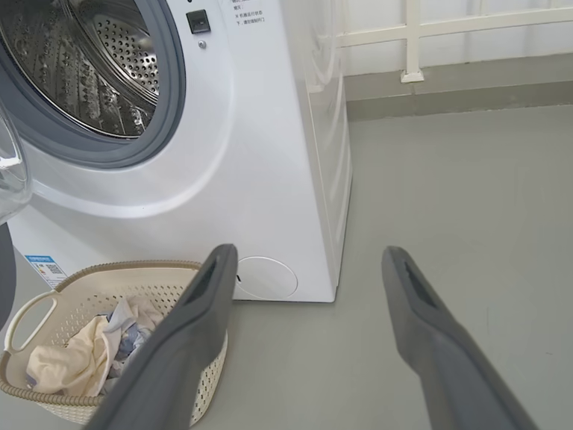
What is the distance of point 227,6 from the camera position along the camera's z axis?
338mm

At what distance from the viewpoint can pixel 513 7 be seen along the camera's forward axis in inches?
38.35

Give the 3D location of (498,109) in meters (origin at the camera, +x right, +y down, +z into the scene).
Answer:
(0.598, -0.298, 1.020)

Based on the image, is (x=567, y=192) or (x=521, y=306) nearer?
(x=521, y=306)

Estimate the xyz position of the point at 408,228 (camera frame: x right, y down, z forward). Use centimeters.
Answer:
(23.2, 2.6, 71.3)

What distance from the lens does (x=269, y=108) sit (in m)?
0.40

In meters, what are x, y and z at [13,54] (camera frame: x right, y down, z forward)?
(-0.371, -0.217, 0.494)

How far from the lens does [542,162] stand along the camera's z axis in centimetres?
79.3

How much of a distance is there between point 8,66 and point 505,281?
77.8cm

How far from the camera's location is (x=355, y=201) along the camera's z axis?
812 millimetres

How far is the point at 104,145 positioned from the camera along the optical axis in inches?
20.57

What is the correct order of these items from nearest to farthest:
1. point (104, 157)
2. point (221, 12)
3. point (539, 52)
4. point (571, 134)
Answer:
1. point (221, 12)
2. point (104, 157)
3. point (571, 134)
4. point (539, 52)

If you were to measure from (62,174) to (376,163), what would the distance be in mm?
666

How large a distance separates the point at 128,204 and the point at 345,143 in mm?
427

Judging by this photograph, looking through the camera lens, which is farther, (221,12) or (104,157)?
(104,157)

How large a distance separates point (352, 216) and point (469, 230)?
0.22m

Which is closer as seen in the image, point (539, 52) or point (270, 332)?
point (270, 332)

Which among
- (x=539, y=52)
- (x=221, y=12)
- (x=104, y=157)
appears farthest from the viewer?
(x=539, y=52)

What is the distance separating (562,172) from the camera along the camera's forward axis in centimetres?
74.9

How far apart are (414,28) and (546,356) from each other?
89.4cm

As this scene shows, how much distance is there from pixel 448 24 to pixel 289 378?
1000mm

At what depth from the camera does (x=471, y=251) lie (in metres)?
0.64

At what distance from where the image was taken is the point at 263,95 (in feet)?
1.27
